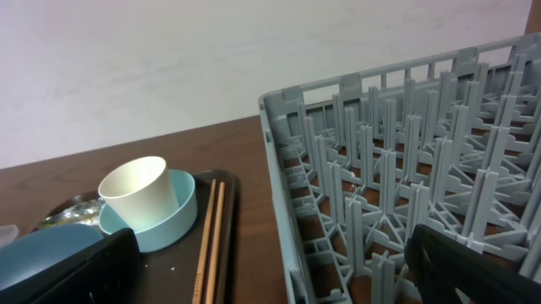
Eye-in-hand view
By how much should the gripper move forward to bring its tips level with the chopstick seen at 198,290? about 11 centimetres
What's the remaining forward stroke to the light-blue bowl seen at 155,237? about 17 centimetres
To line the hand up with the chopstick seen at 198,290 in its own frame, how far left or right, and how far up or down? left: 7 centimetres, then down: 16 centimetres
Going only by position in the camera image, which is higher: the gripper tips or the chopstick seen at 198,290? the gripper tips
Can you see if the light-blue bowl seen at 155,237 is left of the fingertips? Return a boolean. true
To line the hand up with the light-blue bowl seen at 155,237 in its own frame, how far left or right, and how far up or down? left: 13 centimetres, then down: 15 centimetres
